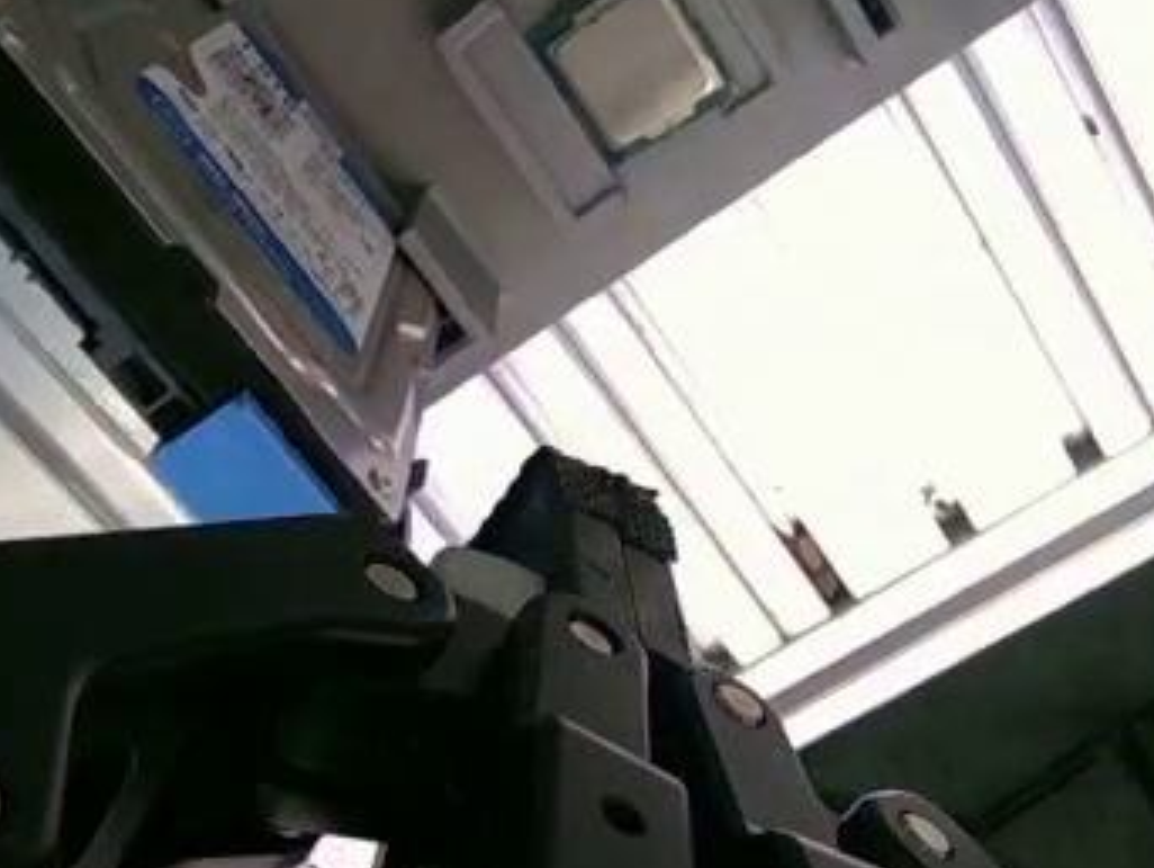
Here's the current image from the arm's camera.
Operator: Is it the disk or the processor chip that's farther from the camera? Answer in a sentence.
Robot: Depth comparison of the disk and the processor chip: the farther is the processor chip.
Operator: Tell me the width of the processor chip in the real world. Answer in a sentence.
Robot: The processor chip is roughly 3.1 centimetres across.
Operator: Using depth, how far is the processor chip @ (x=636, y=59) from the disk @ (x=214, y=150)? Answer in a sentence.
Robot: From the processor chip to the disk it is 12.3 centimetres.
